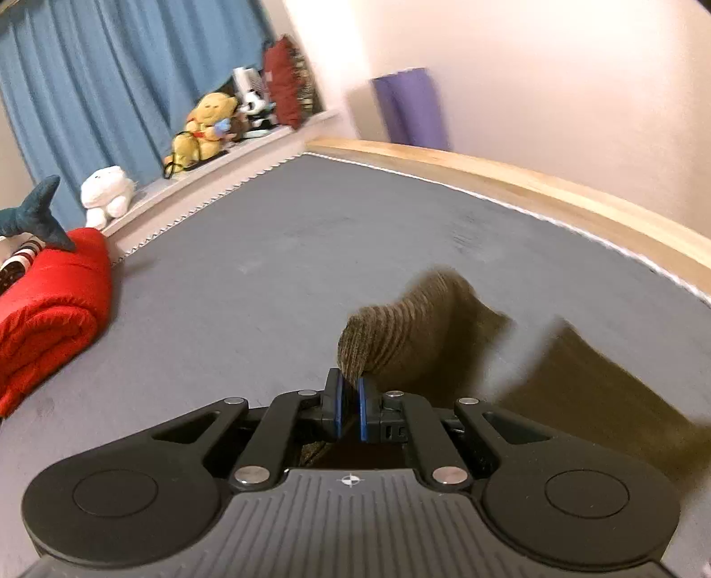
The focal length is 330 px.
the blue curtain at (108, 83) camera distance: 119.3 cm
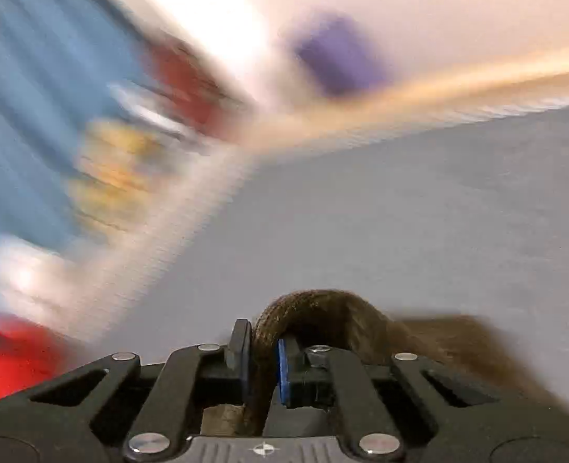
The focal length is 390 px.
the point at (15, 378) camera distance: 64.8 cm
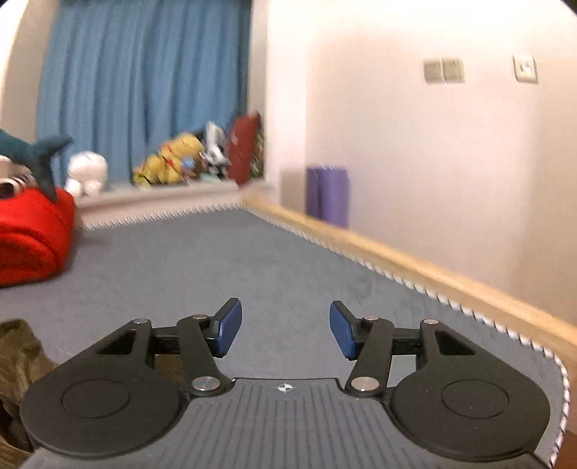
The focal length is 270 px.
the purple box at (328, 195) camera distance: 121.5 cm
